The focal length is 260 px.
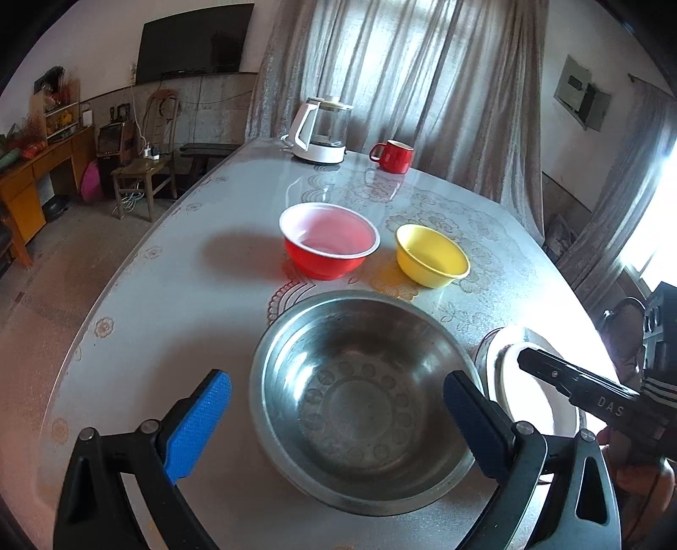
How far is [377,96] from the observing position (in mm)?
1378

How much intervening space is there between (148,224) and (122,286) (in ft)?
5.888

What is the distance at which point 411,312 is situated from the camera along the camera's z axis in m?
0.226

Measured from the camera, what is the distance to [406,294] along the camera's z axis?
0.326 metres

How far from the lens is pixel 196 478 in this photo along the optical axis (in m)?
0.133

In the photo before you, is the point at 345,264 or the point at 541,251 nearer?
the point at 345,264

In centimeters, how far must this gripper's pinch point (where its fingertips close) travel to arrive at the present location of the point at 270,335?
6.5

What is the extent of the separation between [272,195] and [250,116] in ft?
5.312

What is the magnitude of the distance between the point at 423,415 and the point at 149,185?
6.769ft

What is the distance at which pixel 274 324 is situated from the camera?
18.3 centimetres

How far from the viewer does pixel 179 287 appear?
24.7 centimetres

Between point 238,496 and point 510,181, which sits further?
point 510,181

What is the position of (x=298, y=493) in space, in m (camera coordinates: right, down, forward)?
(-0.027, 0.143, 0.147)

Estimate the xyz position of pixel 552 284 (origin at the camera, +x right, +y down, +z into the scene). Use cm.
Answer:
(57.2, -3.1, 51.0)

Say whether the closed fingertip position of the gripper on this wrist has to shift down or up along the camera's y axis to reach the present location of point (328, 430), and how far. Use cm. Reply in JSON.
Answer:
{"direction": "down", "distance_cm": 7.3}

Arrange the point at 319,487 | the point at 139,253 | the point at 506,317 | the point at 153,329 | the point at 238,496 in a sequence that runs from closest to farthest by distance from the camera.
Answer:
the point at 319,487, the point at 238,496, the point at 153,329, the point at 139,253, the point at 506,317

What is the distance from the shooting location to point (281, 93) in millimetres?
1390

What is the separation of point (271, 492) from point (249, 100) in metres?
2.117

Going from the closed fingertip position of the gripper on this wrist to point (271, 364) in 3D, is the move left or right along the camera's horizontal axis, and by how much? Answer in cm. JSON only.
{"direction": "left", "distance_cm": 4.3}

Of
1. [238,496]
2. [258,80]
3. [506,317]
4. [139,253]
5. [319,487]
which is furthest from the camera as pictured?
[258,80]

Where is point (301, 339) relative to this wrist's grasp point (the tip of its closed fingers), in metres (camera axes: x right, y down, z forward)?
(-0.027, -0.001, 0.069)

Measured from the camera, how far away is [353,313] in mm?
225

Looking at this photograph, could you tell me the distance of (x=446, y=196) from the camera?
2.207 ft

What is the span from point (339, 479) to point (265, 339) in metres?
0.115

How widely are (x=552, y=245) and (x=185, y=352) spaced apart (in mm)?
3050

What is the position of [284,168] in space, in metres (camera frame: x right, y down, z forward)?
(-0.119, -0.293, 0.537)

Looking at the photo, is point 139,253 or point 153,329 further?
point 139,253
